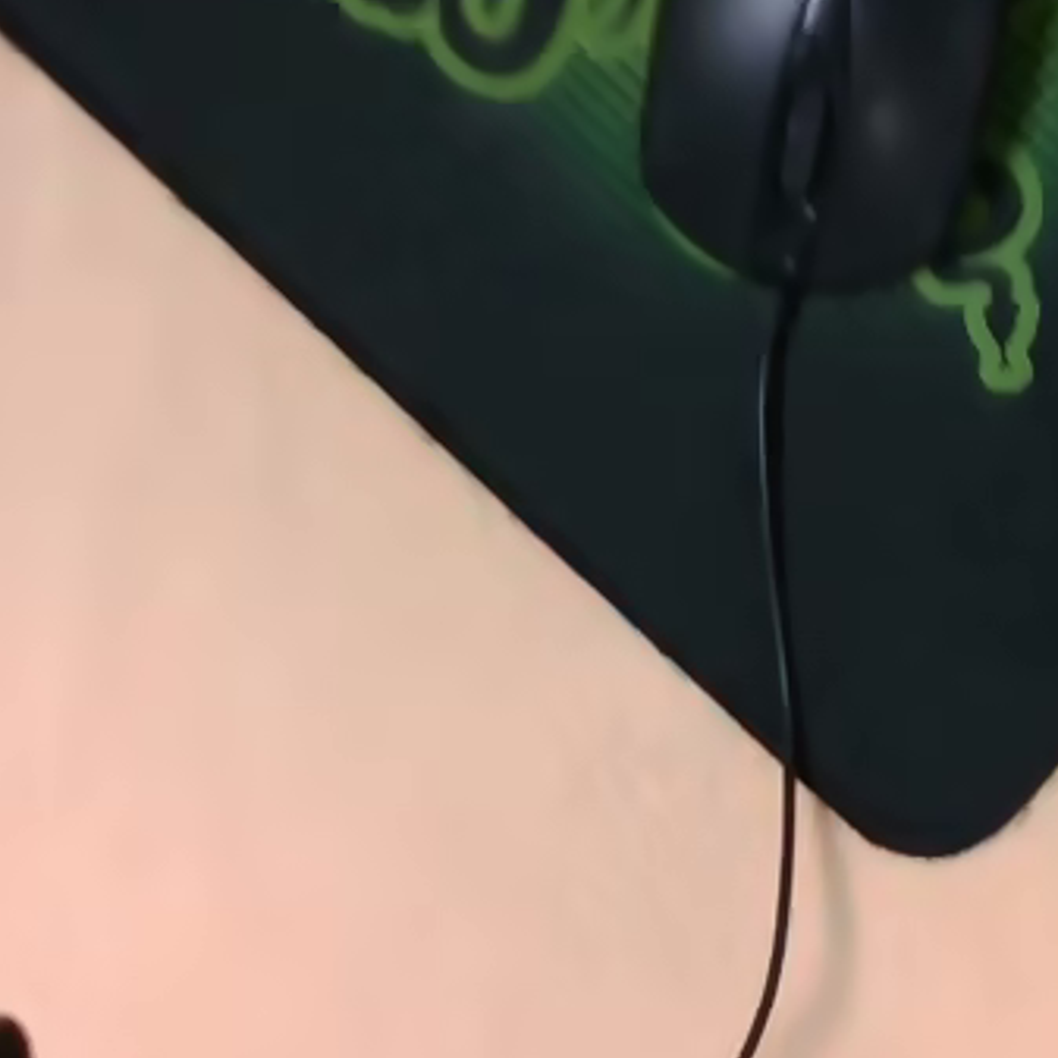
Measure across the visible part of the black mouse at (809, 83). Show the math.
Actual span ≈ 5.7 cm
Edges: (650, 63), (983, 105)
Span in the image = √((983 - 650)² + (105 - 63)²) = 336 px
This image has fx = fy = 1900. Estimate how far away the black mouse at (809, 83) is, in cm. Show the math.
Depth = focal length × actual span / span in the image = 1900 × 5.7 / 336 = 32.2 cm
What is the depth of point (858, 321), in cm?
35.4
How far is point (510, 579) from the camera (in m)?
0.37
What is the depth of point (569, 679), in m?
0.37
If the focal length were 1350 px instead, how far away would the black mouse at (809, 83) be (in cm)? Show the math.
Depth = focal length × actual span / span in the image = 1350 × 5.7 / 336 = 22.9 cm
